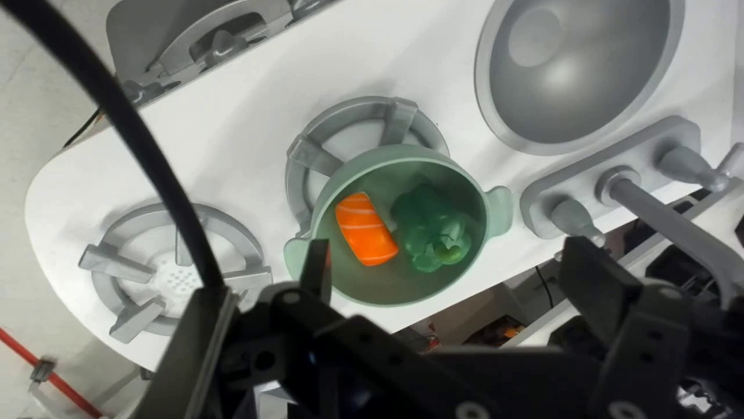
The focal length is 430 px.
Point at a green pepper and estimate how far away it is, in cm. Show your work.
Position in the image: (427, 219)
Edges: (400, 247), (459, 210)
Apparent size = √((459 − 400)² + (247 − 210)²) = 70 px
Real size ≈ 4.6 cm
Distance = focal length × real size / apparent size = 430 × 4.6 / 70 = 28.3 cm
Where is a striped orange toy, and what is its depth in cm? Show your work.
Position in the image: (366, 230)
Edges: (344, 198), (384, 263)
Apparent size = √((384 − 344)² + (263 − 198)²) = 76 px
Real size ≈ 5.3 cm
Distance = focal length × real size / apparent size = 430 × 5.3 / 76 = 30.0 cm
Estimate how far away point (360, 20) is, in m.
0.274
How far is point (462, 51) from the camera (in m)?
0.298
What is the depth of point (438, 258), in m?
0.273
